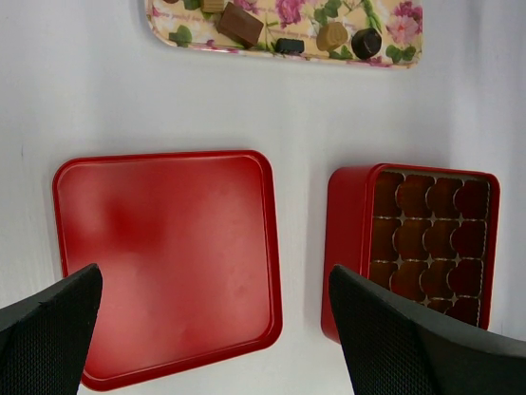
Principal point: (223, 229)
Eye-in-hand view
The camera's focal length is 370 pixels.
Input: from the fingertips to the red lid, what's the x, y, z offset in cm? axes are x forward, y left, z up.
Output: (16.8, 3.6, 2.0)
